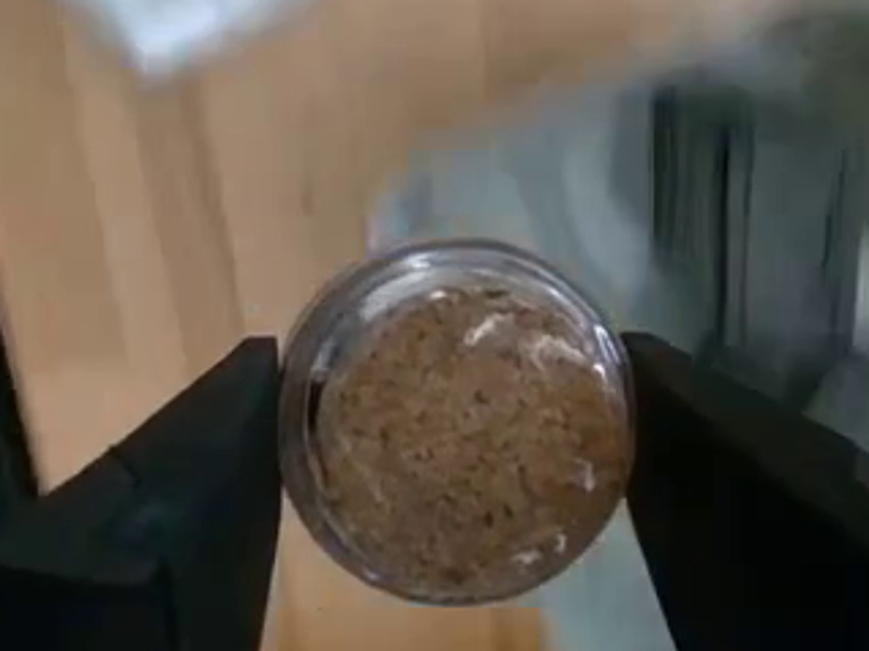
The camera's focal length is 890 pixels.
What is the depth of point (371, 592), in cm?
34.0
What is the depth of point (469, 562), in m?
0.088
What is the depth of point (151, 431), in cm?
7.8
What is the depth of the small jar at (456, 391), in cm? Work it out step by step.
Actual size ~ 3.6 cm
Edges: (456, 241), (456, 603)
Apparent size = 603 - 241 = 362 px
Depth = focal length * actual size / apparent size = 890 * 3.6 / 362 = 8.9 cm
